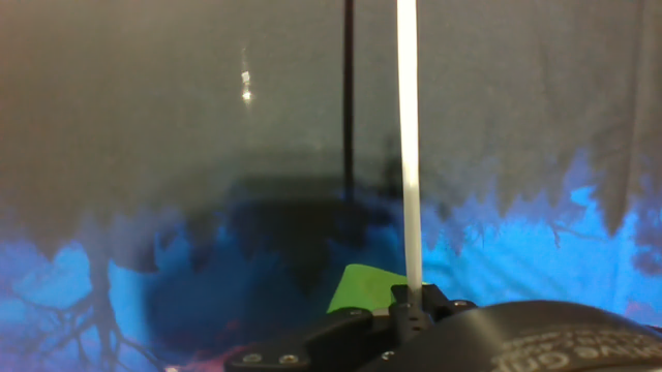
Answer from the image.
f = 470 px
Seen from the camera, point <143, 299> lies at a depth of 36.4 centimetres.
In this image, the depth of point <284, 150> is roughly 36.6 centimetres.
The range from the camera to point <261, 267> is 37.5 centimetres.
